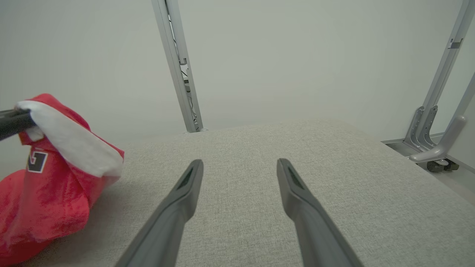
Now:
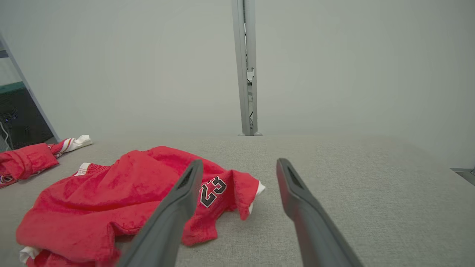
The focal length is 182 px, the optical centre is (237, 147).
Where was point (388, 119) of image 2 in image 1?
[325, 101]
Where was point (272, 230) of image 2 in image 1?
[188, 245]
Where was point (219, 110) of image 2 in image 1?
[156, 108]
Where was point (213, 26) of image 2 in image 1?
[130, 12]
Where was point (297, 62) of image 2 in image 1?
[231, 50]
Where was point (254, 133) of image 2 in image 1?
[200, 129]
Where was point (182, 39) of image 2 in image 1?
[96, 30]
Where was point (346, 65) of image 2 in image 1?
[280, 51]
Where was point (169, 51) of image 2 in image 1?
[82, 45]
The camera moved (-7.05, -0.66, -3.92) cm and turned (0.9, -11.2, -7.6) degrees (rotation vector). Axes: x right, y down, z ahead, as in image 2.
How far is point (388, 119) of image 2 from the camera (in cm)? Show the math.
In image 1: (325, 101)
Lens distortion: small
Corrected for the turn = (325, 101) rotated by (-0.9, 11.2, 7.6) degrees = (380, 114)
Shift in x = 380 - 388 = -8 px, too small to triangulate
Depth ≈ 69.3 cm
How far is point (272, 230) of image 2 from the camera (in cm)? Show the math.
In image 1: (188, 245)
Lens distortion: small
Corrected for the turn = (188, 245) rotated by (-0.9, 11.2, 7.6) degrees = (212, 240)
Shift in x = 212 - 272 = -60 px
Pixels from centre = 212 - 237 = -25 px
Depth = (focal length · move right - pixels from centre · move ahead) / shift = (182 · (-7.05) - (-25) · (-3.92)) / (-60) = (-1283.1 - 98) / (-60) = -1381.1 / (-60) = 23.0 cm
